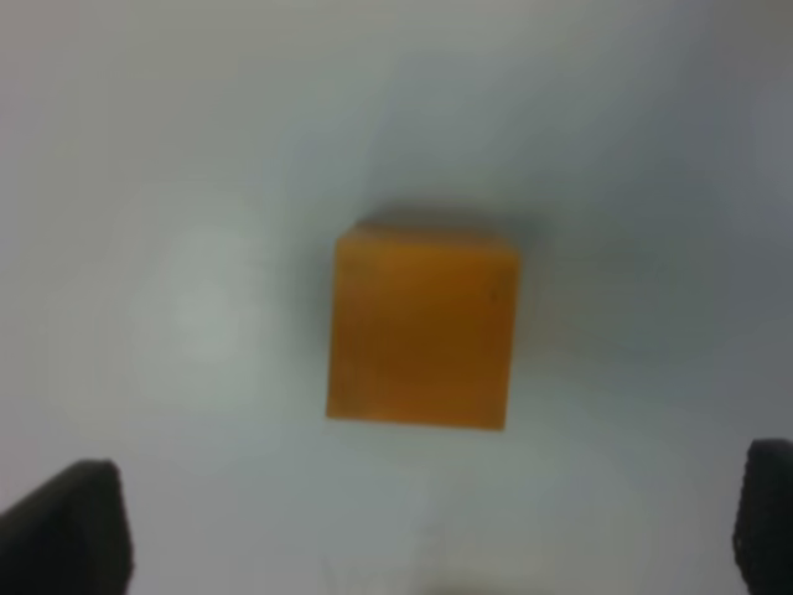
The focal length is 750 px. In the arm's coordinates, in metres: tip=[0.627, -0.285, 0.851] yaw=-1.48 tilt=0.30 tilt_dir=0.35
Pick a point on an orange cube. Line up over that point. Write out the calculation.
Orange cube: pixel (421, 327)
Spot straight below the gripper: (419, 408)
Gap right in the picture ≈ 0.000 m
Gap up in the picture ≈ 0.019 m
Picture right, in the arm's axes = (cos(yaw), sin(yaw)) = (cos(-1.48), sin(-1.48)) = (0.091, -0.996)
Picture up, in the arm's axes = (-sin(yaw), cos(yaw)) = (0.996, 0.091)
Move = gap right × picture right + gap up × picture up = 0.000 × (0.091, -0.996) + 0.019 × (0.996, 0.091) = (0.019, 0.002) m
New position = tip + move = (0.627, -0.285) + (0.019, 0.002) = (0.646, -0.283) m
Distance to move = √(0.019² + 0.002²) = 0.019 m
Lined up before moving (within 0.02 m)? 0.019 < 0.02, so yes
